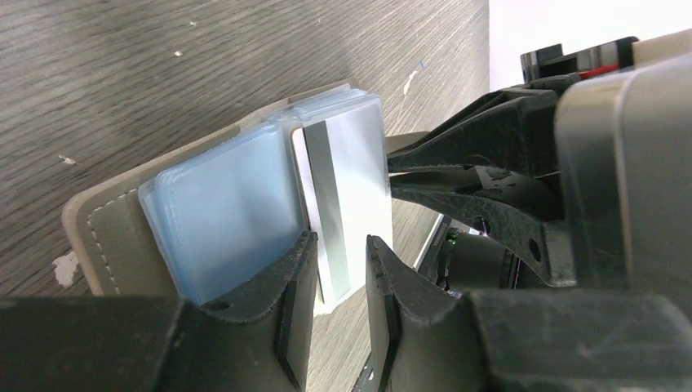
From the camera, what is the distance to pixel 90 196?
9.1 centimetres

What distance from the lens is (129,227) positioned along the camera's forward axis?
0.097 m

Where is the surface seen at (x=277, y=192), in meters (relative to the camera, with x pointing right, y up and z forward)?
(-0.025, 0.002, 0.128)

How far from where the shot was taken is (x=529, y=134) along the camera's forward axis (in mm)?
97

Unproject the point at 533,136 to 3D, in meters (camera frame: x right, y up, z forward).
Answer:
(0.052, 0.017, 0.097)

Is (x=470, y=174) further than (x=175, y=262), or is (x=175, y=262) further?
(x=470, y=174)

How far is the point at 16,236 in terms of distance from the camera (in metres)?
0.081

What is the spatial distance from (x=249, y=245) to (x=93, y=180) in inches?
1.90

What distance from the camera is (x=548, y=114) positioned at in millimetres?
94

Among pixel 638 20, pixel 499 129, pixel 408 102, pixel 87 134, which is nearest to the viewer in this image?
pixel 87 134

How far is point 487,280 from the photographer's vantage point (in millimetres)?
330

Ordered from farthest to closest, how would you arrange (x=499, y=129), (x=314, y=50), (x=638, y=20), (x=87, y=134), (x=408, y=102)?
(x=638, y=20) > (x=408, y=102) > (x=314, y=50) > (x=499, y=129) > (x=87, y=134)

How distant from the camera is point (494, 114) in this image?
113 millimetres

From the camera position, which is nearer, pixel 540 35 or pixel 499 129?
pixel 499 129

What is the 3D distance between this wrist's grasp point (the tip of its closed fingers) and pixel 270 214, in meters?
0.036

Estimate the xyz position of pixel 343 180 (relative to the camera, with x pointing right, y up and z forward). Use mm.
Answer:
(-1, 8, 156)

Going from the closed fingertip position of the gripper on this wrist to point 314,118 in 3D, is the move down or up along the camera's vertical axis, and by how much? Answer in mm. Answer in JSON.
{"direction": "up", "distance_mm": 49}

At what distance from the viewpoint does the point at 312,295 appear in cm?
12.6

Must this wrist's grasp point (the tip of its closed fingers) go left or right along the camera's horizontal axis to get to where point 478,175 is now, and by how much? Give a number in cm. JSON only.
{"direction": "right", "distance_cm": 6.3}

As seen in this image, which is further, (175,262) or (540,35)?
(540,35)

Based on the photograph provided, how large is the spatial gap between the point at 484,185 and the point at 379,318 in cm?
9.1

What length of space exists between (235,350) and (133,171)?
0.248 ft

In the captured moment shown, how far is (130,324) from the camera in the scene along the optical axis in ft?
0.105

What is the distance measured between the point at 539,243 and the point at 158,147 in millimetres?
120

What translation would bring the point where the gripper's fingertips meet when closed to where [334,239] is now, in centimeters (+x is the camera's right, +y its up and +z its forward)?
(-0.3, -0.1, 0.9)

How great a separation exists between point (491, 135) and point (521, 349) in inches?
3.92

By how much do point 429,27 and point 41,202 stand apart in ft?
0.920
